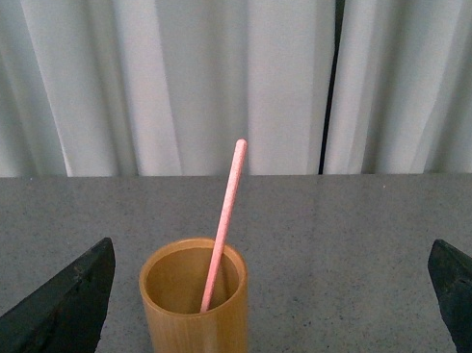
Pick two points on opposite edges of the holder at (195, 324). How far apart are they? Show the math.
True span ≈ 7.6 cm
Edge pixels: (145, 313), (247, 313)
Apparent span = 247 − 145 = 102 px
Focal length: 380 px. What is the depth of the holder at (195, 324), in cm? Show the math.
Depth = focal length × true span / apparent span = 380 × 7.6 / 102 = 28.3 cm
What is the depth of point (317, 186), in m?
0.636
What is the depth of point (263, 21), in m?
0.534
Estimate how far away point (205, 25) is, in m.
0.549
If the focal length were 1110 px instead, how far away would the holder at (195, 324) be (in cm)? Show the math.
Depth = focal length × true span / apparent span = 1110 × 7.6 / 102 = 82.7 cm
